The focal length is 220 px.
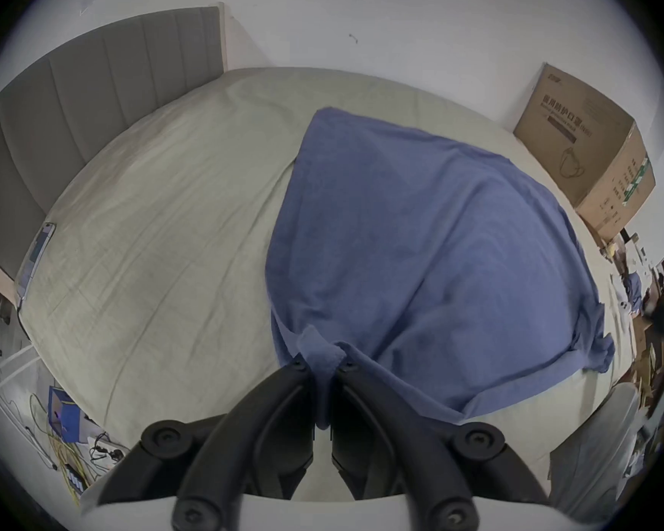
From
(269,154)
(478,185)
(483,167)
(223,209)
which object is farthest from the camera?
(483,167)

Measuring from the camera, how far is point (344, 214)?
219mm

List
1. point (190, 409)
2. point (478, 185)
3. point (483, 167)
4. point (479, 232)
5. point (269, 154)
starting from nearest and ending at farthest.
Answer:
point (190, 409) → point (479, 232) → point (269, 154) → point (478, 185) → point (483, 167)

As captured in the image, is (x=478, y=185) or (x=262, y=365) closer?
(x=262, y=365)

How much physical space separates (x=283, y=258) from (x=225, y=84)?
72.6 cm

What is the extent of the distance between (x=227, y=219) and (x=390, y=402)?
0.206 m

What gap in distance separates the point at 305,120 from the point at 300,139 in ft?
0.258

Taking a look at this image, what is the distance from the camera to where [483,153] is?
14.16 inches

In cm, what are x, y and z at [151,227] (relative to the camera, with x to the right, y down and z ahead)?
(-19.8, -4.0, 18.2)

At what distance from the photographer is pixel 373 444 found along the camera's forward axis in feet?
0.180

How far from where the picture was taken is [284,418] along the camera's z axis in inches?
2.45

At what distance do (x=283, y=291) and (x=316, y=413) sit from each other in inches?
3.88

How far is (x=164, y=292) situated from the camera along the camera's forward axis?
152 millimetres

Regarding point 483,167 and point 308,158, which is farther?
point 483,167

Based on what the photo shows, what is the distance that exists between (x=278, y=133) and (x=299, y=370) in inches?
13.23

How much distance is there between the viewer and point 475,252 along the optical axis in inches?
8.45

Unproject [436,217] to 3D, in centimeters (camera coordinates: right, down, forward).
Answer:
(12.3, -5.6, 23.3)

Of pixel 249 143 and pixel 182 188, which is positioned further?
pixel 249 143

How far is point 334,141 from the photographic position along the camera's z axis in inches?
11.48

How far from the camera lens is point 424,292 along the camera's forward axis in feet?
0.608

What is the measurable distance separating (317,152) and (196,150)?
0.189m

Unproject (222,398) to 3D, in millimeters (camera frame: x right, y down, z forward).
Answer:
(-76, 95, 122)

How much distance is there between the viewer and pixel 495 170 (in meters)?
0.338
